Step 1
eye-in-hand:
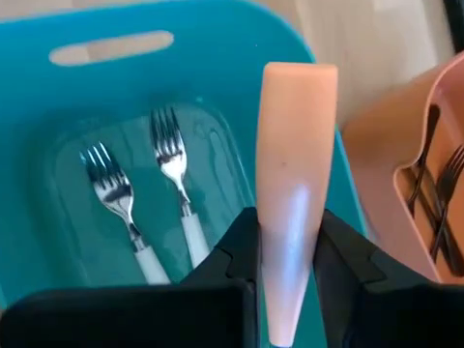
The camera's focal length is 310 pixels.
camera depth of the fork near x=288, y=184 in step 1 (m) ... 0.083
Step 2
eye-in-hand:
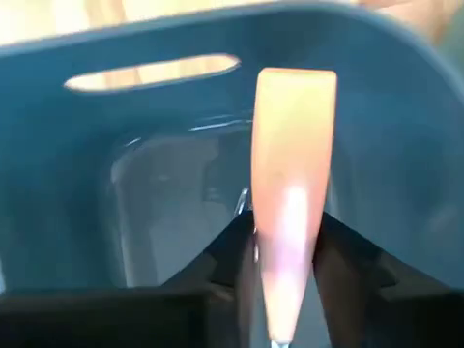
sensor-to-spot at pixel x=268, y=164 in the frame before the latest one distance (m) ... 0.082
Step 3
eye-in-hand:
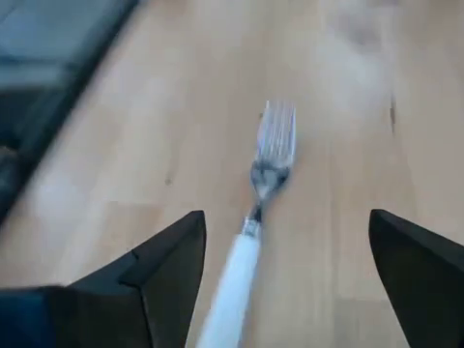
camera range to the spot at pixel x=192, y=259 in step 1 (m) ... 0.260
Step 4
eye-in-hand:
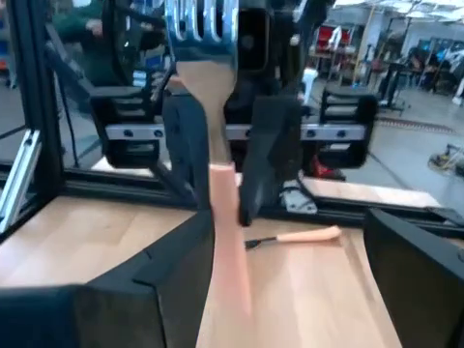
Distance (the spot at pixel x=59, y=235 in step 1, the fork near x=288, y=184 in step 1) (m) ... 0.212
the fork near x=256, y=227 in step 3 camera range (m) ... 0.169
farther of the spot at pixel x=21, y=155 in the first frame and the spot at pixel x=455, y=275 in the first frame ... spot at pixel x=455, y=275 in the first frame
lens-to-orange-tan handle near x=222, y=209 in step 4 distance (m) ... 0.149
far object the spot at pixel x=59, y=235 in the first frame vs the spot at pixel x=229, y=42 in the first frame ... spot at pixel x=59, y=235 in the first frame
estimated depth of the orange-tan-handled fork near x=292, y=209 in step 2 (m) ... 0.085
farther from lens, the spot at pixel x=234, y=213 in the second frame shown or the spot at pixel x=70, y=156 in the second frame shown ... spot at pixel x=234, y=213 in the second frame shown
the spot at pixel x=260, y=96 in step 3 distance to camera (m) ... 0.233
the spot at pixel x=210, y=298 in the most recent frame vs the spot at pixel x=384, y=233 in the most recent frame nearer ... spot at pixel x=384, y=233 in the most recent frame
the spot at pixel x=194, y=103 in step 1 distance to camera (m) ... 0.262
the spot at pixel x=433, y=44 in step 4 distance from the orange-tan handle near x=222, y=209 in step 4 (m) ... 5.588
